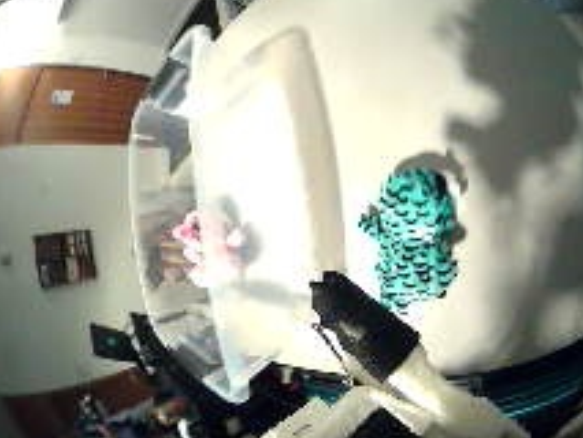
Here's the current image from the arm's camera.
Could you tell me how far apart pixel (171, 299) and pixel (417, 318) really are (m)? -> About 0.438 m.
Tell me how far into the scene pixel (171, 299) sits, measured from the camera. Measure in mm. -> Looks like 370 mm.
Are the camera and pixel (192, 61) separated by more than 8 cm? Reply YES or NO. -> YES
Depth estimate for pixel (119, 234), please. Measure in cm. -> The depth is 196.9 cm.
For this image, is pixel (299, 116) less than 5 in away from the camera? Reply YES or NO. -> NO
